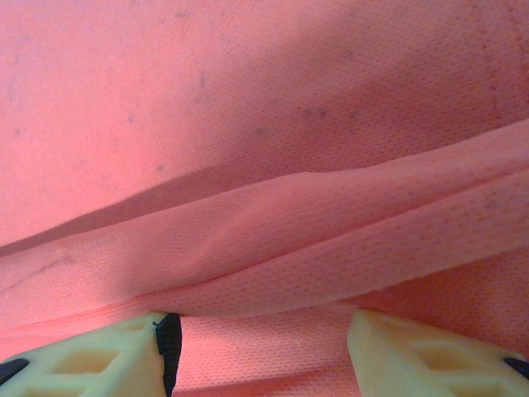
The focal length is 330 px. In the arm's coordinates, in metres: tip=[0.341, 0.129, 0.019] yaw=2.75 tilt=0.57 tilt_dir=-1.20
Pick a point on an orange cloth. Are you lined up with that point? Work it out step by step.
Orange cloth: pixel (248, 248)
Where the gripper would land: (274, 317)
Error right in the image ≈ -0.004 m
Error up in the image ≈ 0.022 m
Image right, in the arm's axes = (cos(yaw), sin(yaw)) = (cos(2.75), sin(2.75)) = (-0.924, 0.382)
Image up, in the arm's axes = (-sin(yaw), cos(yaw)) = (-0.382, -0.924)
Move = error right × image right + error up × image up = -0.004 × (-0.924, 0.382) + 0.022 × (-0.382, -0.924) = (-0.005, -0.022) m
New position = tip + move = (0.341, 0.129) + (-0.005, -0.022) = (0.336, 0.107) m
Length of the move = √((-0.005)² + (-0.022)²) = 0.023 m
Lined up (within 0.02 m)? 0.023 ≥ 0.02, so no
